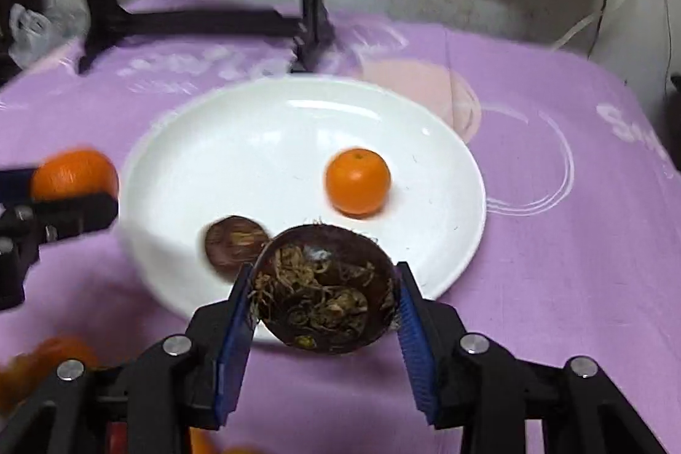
- the small orange at (358, 177) depth value: 10 inches
- closest to lens, the dark brown fruit at (324, 285) or the white plate at (252, 149): the dark brown fruit
